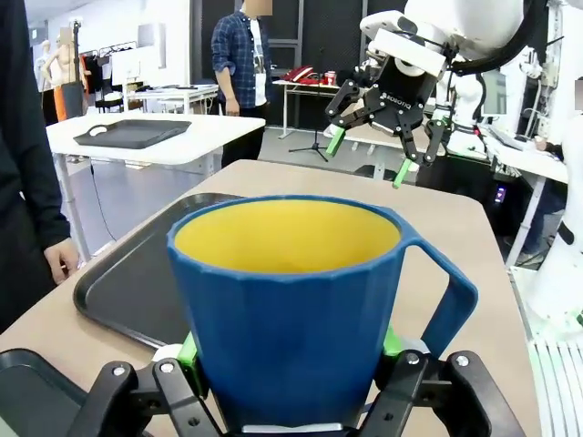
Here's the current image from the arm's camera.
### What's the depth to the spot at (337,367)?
Roughly 8.5 cm.

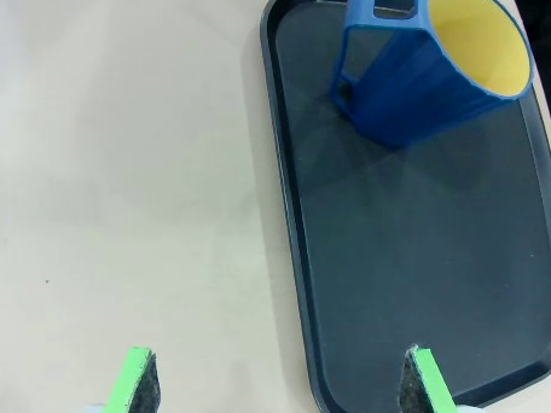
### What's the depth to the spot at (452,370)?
Roughly 29.6 cm.

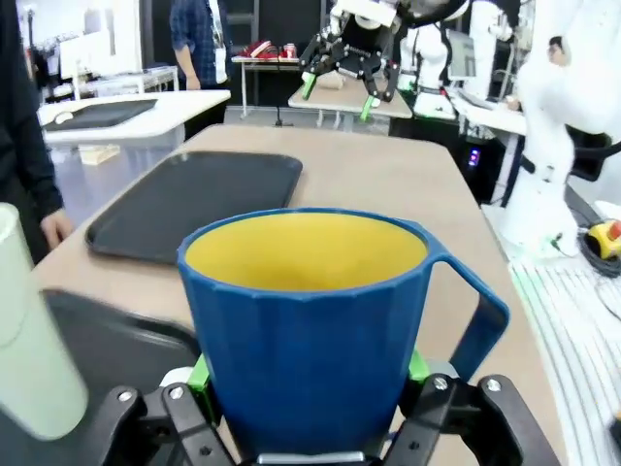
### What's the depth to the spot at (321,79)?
Roughly 200.5 cm.

